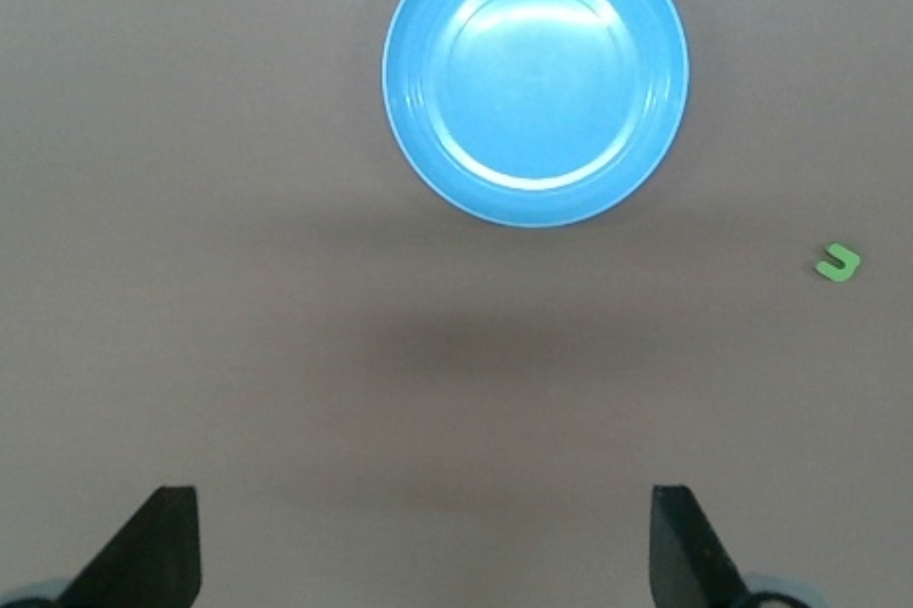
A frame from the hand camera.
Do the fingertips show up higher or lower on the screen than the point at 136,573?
higher

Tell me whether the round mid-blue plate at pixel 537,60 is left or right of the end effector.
right

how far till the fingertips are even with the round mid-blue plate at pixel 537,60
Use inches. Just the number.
14

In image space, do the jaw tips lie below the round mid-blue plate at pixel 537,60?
yes

